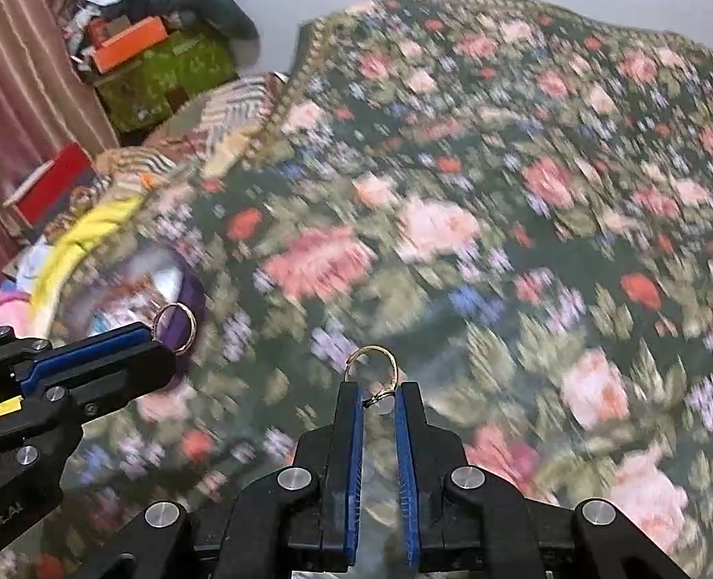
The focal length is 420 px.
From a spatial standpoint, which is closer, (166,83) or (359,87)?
(359,87)

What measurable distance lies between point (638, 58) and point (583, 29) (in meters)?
0.098

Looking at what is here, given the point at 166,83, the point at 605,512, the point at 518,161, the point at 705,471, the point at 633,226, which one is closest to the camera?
the point at 605,512

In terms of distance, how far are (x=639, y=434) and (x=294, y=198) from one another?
0.837ft

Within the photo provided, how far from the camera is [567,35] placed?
49.9cm

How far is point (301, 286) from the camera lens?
0.237 metres

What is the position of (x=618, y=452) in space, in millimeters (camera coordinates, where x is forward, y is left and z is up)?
(145, -110, -69)

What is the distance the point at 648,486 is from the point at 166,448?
23.6cm

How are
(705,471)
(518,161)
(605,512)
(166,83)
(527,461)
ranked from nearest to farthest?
(605,512)
(705,471)
(527,461)
(518,161)
(166,83)

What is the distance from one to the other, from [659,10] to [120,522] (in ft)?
5.219

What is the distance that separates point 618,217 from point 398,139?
0.899 feet

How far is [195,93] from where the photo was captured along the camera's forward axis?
4.692ft

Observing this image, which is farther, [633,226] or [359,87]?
[359,87]

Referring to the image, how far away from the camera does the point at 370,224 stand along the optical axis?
0.261 metres

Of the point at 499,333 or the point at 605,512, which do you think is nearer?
the point at 605,512

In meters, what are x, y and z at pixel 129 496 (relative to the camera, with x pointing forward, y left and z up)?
(0.191, 0.128, -0.115)

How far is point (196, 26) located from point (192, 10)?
78 millimetres

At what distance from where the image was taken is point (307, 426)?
0.206 metres

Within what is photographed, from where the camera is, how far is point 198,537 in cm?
6.6

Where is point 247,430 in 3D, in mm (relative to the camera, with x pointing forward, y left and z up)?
(212, 58, -74)

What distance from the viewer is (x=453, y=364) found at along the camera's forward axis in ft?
0.646

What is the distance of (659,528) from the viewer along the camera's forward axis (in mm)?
108

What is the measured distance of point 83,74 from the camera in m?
1.286
